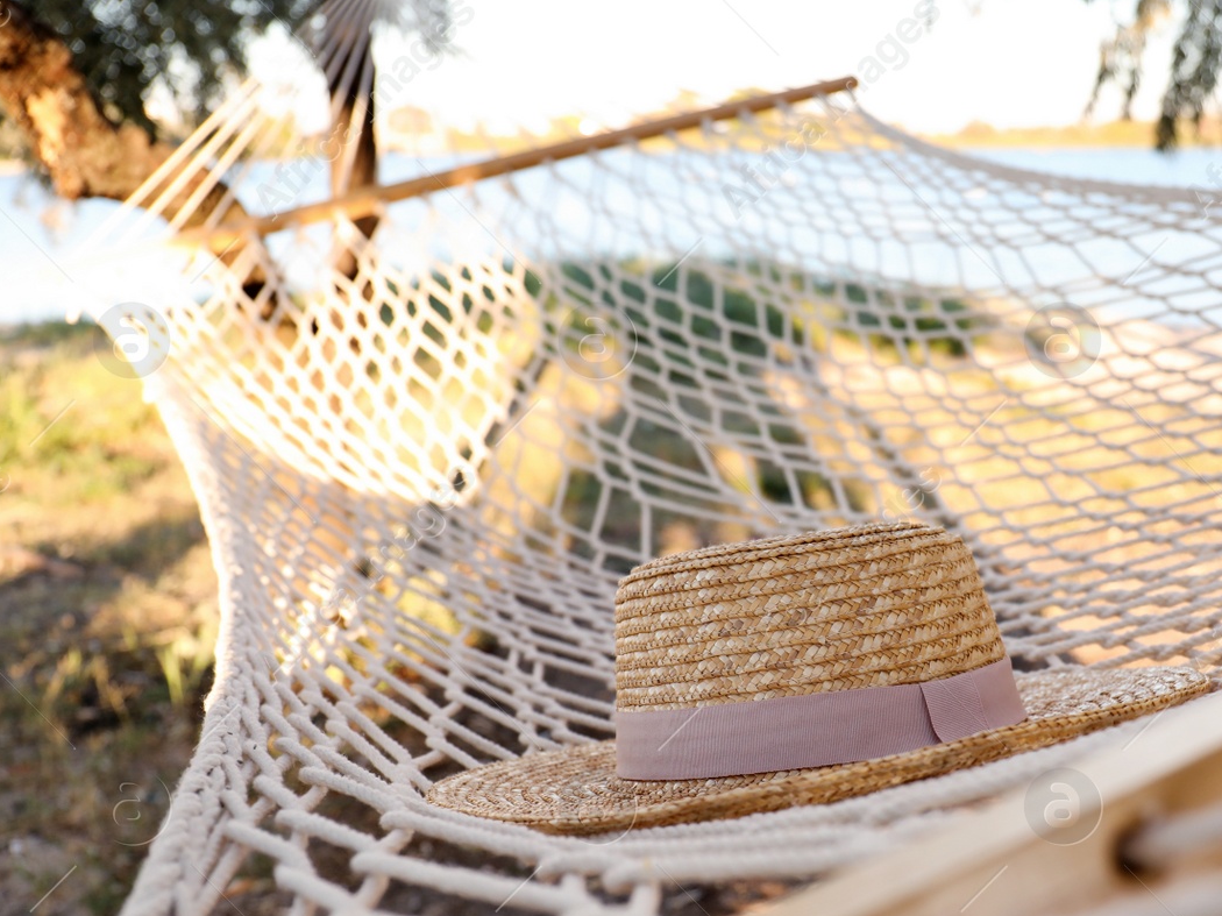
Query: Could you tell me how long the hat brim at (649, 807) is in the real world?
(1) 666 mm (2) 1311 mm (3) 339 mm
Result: (3)
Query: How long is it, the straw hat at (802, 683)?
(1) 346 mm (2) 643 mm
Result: (1)
